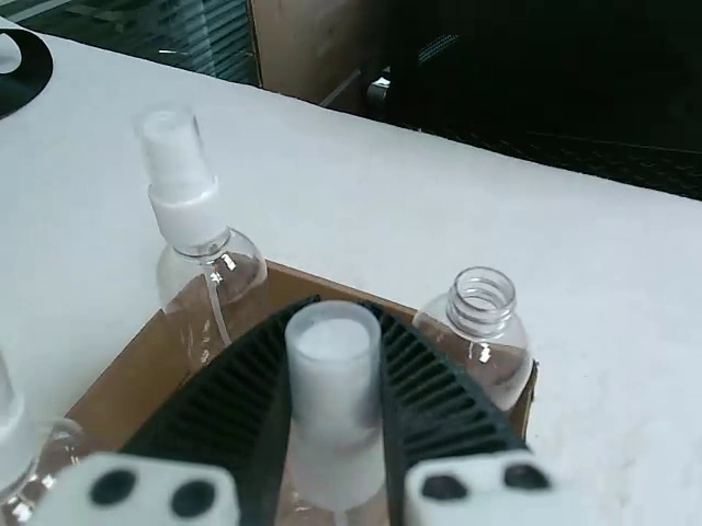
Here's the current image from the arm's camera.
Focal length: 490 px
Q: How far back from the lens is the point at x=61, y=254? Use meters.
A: Roughly 0.305 meters.
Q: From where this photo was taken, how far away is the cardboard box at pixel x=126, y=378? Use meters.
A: Roughly 0.218 meters.
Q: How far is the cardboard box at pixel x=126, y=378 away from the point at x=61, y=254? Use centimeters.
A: Roughly 13.1 centimeters.
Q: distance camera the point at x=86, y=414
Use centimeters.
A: Roughly 20.2 centimeters.
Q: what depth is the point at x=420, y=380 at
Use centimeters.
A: Roughly 10.7 centimeters.
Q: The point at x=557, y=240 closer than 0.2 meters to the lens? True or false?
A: False.
